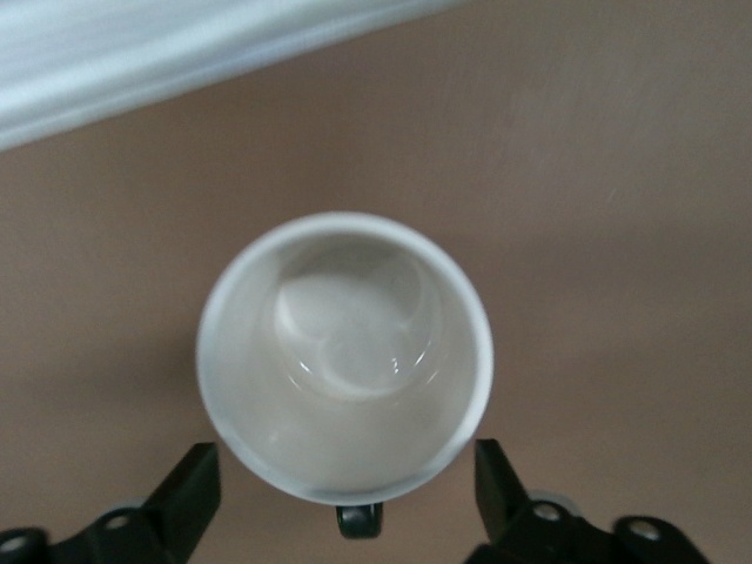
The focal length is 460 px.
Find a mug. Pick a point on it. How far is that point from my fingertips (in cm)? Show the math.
Where the fingertips would meet: pixel (348, 449), depth ~ 16.4 cm
Mug: pixel (346, 353), depth ~ 22.7 cm
Ahead = object depth - fingertip depth = 22.7 - 16.4 = 6.3 cm
Right of the fingertips ~ -0.5 cm
Down from the fingertips ~ -2.5 cm
Straight-line distance = sqrt(ahead**2 + right**2 + down**2) = sqrt(6.3**2 + (-0.5)**2 + (-2.5)**2) = 6.8 cm
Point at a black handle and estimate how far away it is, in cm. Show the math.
Position in the image: (360, 518)
Edges: (338, 523), (382, 520)
Apparent size = sqrt((382 - 338)**2 + (523 - 520)**2) = 44 px
Real size ~ 2.3 cm
Depth = focal length * real size / apparent size = 460 * 2.3 / 44 = 24.0 cm
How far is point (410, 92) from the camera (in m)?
0.222
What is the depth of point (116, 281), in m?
0.233
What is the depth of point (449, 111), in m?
0.223
